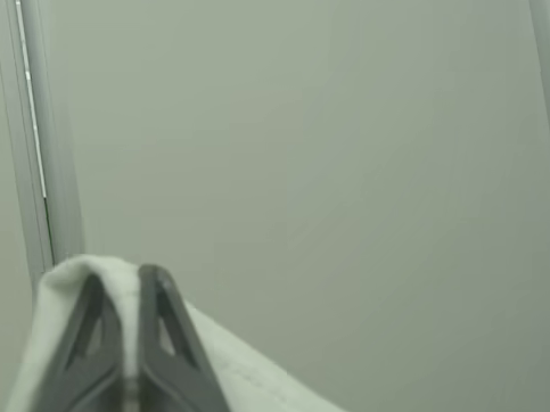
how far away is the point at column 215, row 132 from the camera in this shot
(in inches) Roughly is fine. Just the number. 31
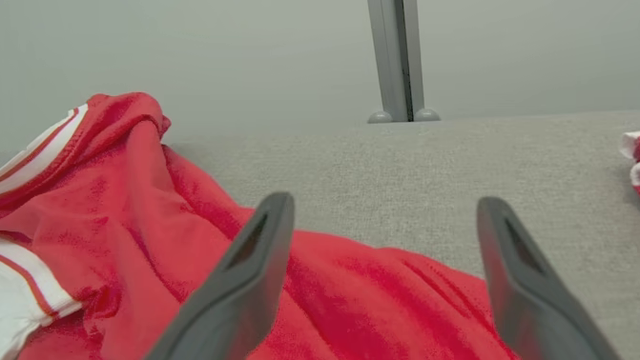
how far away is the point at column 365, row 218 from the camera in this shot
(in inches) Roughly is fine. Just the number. 11
